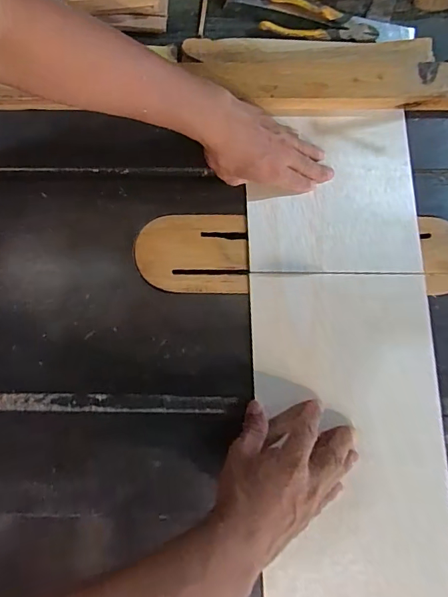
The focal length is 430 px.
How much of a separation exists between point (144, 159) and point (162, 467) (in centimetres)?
34.8

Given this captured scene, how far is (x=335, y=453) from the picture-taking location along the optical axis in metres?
0.530

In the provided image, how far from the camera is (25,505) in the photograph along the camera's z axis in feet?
1.690

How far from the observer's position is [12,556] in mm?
506

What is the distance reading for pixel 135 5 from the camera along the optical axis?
0.452 m

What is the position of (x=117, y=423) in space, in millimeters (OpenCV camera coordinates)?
(-128, 131, 534)

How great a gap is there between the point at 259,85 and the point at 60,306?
0.357 metres

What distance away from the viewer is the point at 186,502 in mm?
538

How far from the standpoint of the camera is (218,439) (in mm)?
553

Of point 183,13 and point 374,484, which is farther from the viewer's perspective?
point 374,484

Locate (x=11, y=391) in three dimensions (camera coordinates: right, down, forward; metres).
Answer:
(-0.248, 0.100, 0.505)

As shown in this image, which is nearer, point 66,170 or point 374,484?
point 66,170

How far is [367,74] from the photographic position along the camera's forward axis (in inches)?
20.31

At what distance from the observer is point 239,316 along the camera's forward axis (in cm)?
54.5

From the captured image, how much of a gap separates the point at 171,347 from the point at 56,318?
139 millimetres

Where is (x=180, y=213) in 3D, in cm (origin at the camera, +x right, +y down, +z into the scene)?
(-5.7, -10.9, 52.2)

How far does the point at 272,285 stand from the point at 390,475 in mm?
234

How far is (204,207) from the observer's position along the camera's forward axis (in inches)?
20.74

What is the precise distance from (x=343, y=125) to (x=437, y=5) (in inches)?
8.22

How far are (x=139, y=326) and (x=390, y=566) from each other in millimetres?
352
